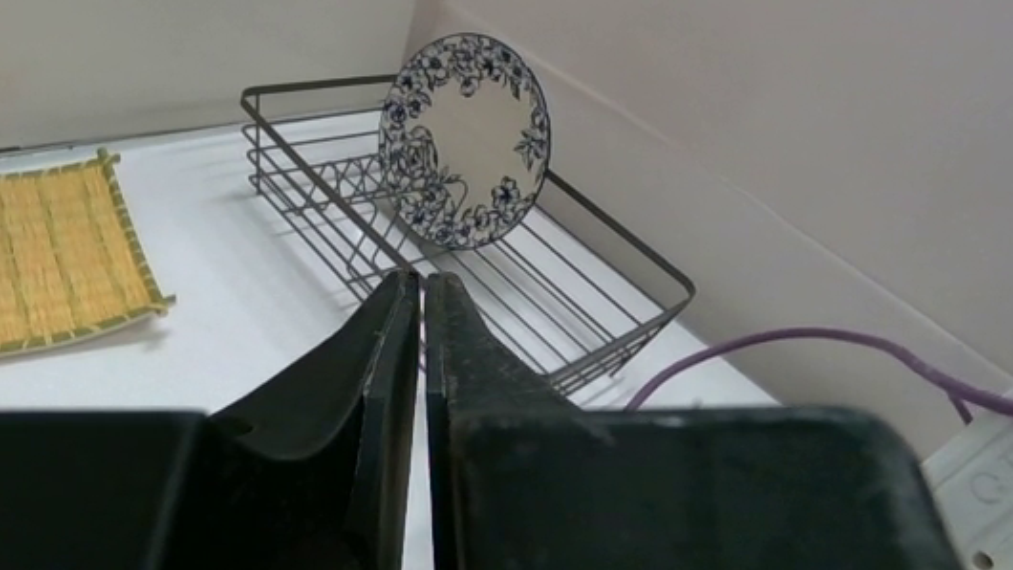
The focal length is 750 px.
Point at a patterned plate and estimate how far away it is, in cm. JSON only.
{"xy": [467, 119], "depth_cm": 75.0}
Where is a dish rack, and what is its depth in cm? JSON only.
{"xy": [564, 305], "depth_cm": 78.3}
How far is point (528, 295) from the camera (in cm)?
77.6
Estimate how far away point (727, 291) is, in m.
0.83
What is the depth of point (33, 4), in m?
0.66
